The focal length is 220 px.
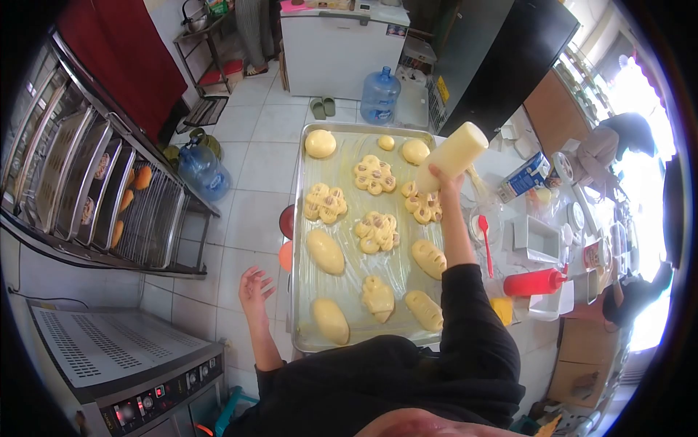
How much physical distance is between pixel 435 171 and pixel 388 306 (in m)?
0.310

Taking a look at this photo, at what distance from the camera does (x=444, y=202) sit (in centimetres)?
45.8

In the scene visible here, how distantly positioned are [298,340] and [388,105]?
1.542 metres

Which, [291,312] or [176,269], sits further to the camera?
[176,269]

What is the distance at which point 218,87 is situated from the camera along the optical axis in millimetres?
1613

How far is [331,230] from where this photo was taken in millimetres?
542

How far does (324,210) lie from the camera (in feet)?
1.736

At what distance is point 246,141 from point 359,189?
49.74 inches

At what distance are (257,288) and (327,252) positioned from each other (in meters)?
0.178

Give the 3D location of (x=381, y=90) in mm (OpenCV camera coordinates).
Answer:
(280, -826, 1342)

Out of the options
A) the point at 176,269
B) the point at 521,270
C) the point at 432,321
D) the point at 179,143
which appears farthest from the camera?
the point at 179,143

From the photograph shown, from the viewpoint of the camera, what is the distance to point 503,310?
1.430 feet

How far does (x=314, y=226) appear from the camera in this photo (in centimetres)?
54.2

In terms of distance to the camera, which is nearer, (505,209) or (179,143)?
(505,209)

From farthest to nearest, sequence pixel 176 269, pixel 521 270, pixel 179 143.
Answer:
1. pixel 179 143
2. pixel 176 269
3. pixel 521 270

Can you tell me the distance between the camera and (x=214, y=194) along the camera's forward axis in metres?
1.264

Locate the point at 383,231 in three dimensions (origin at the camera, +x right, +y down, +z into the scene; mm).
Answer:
(98, 45, 513)

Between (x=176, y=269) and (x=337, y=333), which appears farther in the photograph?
(x=176, y=269)

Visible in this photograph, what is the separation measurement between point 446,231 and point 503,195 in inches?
12.87

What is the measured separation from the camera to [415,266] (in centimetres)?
51.7

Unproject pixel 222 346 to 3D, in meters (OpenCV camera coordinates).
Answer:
(-0.644, 0.730, 0.931)

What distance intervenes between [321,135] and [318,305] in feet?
1.428

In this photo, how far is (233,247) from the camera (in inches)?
50.46
